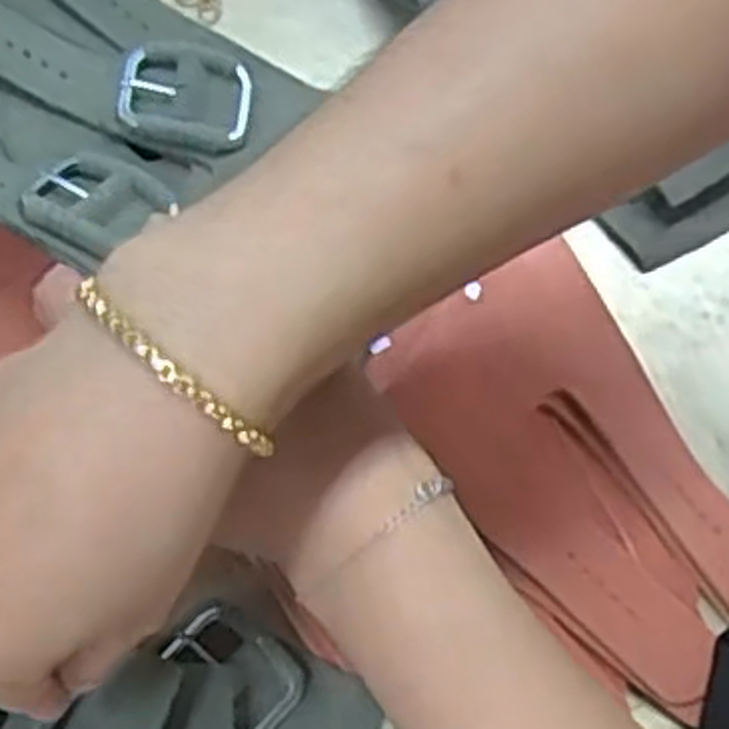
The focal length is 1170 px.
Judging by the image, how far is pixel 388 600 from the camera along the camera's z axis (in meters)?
0.29

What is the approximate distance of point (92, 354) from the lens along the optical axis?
0.795ft

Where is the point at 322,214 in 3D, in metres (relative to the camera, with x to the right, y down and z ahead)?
(-0.009, -0.031, 0.252)

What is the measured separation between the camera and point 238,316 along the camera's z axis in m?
0.24

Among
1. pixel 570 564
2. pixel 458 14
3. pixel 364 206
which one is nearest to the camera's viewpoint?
pixel 364 206

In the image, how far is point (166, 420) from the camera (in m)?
0.24

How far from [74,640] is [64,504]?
0.122 ft

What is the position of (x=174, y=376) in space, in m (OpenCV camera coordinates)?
(-0.039, 0.002, 0.236)

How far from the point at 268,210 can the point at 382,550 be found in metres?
0.09

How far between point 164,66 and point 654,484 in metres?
0.23

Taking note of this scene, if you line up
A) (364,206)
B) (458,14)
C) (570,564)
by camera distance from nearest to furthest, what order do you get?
(364,206)
(458,14)
(570,564)

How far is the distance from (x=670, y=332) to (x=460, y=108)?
23.7 centimetres

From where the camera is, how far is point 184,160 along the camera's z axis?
15.96 inches

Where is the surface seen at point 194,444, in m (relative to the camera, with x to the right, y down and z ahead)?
(-0.035, 0.016, 0.239)

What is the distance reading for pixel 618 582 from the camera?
1.350ft

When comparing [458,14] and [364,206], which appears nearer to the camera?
[364,206]

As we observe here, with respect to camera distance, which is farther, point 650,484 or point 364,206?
point 650,484

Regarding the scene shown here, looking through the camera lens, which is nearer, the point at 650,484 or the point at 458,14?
the point at 458,14

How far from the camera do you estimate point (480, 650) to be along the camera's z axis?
0.29 m

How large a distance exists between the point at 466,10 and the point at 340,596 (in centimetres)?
14.2

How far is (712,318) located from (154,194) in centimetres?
23.1

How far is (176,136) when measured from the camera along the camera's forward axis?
402mm

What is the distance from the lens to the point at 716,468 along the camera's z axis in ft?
1.49
